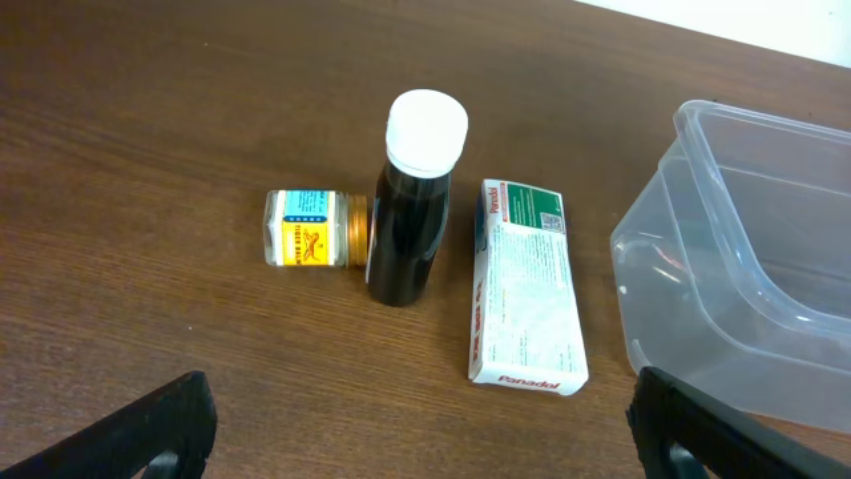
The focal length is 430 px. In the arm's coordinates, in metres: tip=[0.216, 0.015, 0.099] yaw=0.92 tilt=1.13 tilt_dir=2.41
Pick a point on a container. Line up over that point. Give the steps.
Container: at (731, 237)
Spot straight below the gripper: below the picture
Error right in the picture ≈ 0.129 m
Error up in the picture ≈ 0.076 m
Picture right, in the arm's axes = (cos(yaw), sin(yaw)) = (cos(0.92), sin(0.92)) = (0.606, 0.796)
Picture up, in the arm's axes = (-sin(yaw), cos(yaw)) = (-0.796, 0.606)
Move = error right × picture right + error up × picture up = 0.129 × (0.606, 0.796) + 0.076 × (-0.796, 0.606) = (0.018, 0.149) m
Target = tip + move = (0.216, 0.015) + (0.018, 0.149) = (0.234, 0.164) m
Length of the move = √(0.018² + 0.149²) = 0.150 m
Already lined up (within 0.02 m)? 0.150 ≥ 0.02, so no
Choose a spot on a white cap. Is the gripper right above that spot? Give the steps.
White cap: at (427, 124)
Spot straight below the gripper: below the picture
Error right in the picture ≈ 0.001 m
Error up in the picture ≈ 0.100 m
Picture right, in the arm's axes = (cos(yaw), sin(yaw)) = (cos(0.92), sin(0.92)) = (0.606, 0.796)
Picture up, in the arm's axes = (-sin(yaw), cos(yaw)) = (-0.796, 0.606)
Move = error right × picture right + error up × picture up = 0.001 × (0.606, 0.796) + 0.100 × (-0.796, 0.606) = (-0.079, 0.061) m
Target = tip + move = (0.216, 0.015) + (-0.079, 0.061) = (0.137, 0.076) m
Length of the move = √((-0.079)² + 0.061²) = 0.100 m
Lined up (within 0.02 m)? 0.100 ≥ 0.02, so no
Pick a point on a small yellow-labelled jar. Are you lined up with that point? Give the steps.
Small yellow-labelled jar: at (314, 218)
Spot straight below the gripper: below the picture
Error right in the picture ≈ -0.042 m
Error up in the picture ≈ 0.106 m
Picture right, in the arm's axes = (cos(yaw), sin(yaw)) = (cos(0.92), sin(0.92)) = (0.606, 0.796)
Picture up, in the arm's axes = (-sin(yaw), cos(yaw)) = (-0.796, 0.606)
Move = error right × picture right + error up × picture up = -0.042 × (0.606, 0.796) + 0.106 × (-0.796, 0.606) = (-0.110, 0.031) m
Target = tip + move = (0.216, 0.015) + (-0.110, 0.031) = (0.106, 0.046) m
Length of the move = √((-0.110)² + 0.031²) = 0.114 m
Lined up (within 0.02 m)? 0.114 ≥ 0.02, so no
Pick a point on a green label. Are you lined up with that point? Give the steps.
Green label: at (536, 212)
Spot straight below the gripper: below the picture
Error right in the picture ≈ 0.081 m
Error up in the picture ≈ 0.140 m
Picture right, in the arm's axes = (cos(yaw), sin(yaw)) = (cos(0.92), sin(0.92)) = (0.606, 0.796)
Picture up, in the arm's axes = (-sin(yaw), cos(yaw)) = (-0.796, 0.606)
Move = error right × picture right + error up × picture up = 0.081 × (0.606, 0.796) + 0.140 × (-0.796, 0.606) = (-0.062, 0.149) m
Target = tip + move = (0.216, 0.015) + (-0.062, 0.149) = (0.154, 0.164) m
Length of the move = √((-0.062)² + 0.149²) = 0.161 m
Lined up (within 0.02 m)? 0.161 ≥ 0.02, so no
